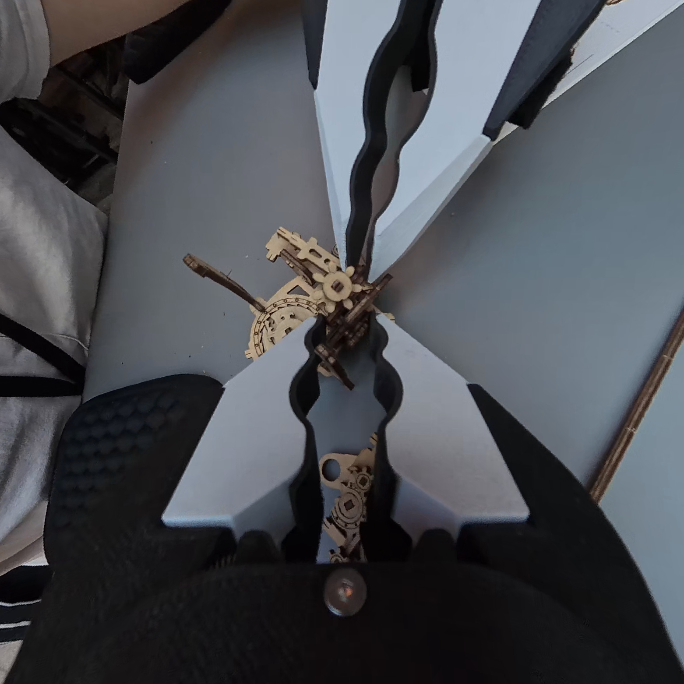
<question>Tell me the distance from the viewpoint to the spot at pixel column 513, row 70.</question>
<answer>Its depth is about 9.5 cm.</answer>
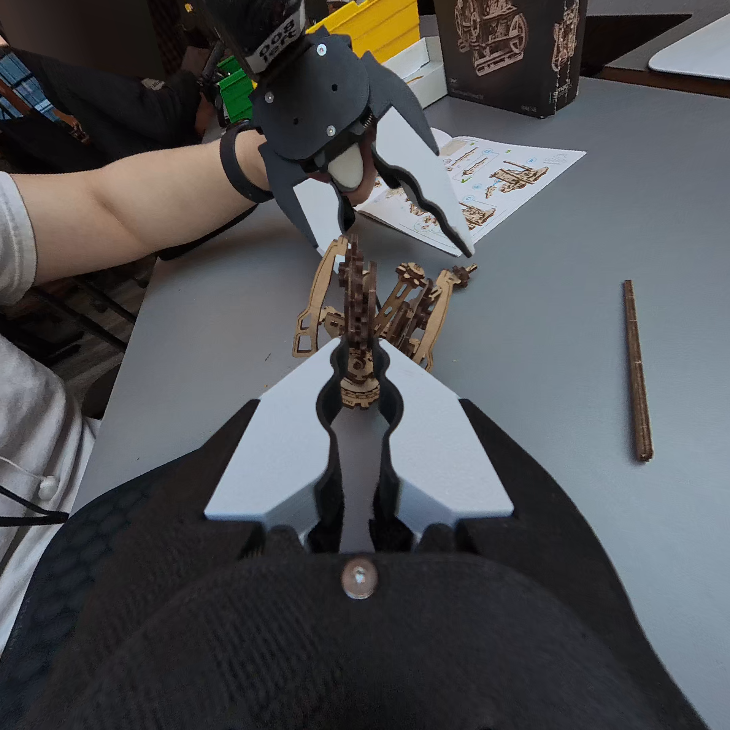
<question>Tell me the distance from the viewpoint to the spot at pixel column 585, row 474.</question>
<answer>Its depth is about 13.2 cm.</answer>
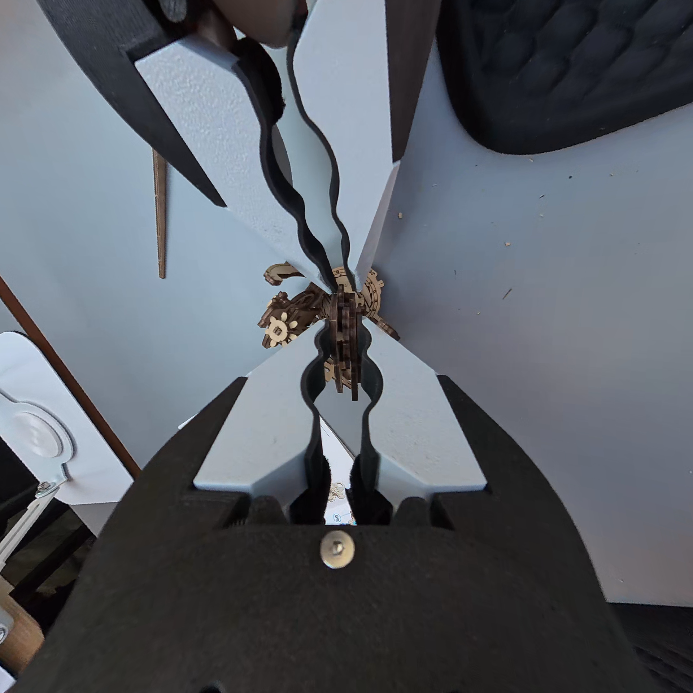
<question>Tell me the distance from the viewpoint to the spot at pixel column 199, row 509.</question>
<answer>Its depth is about 6.0 cm.</answer>
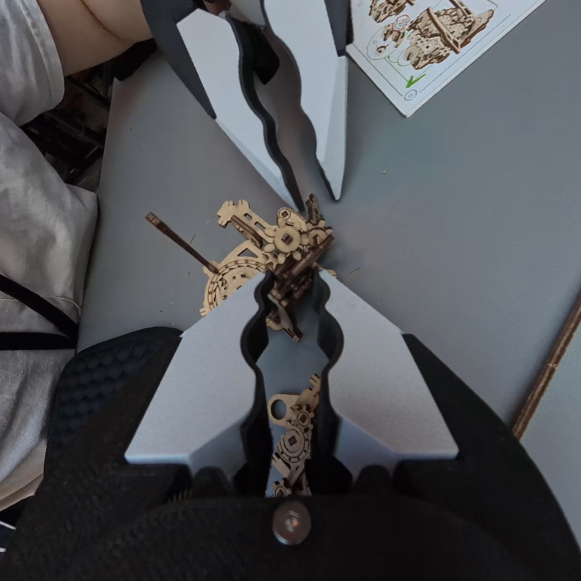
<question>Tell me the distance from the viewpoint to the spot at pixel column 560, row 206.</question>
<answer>Its depth is about 12.2 cm.</answer>
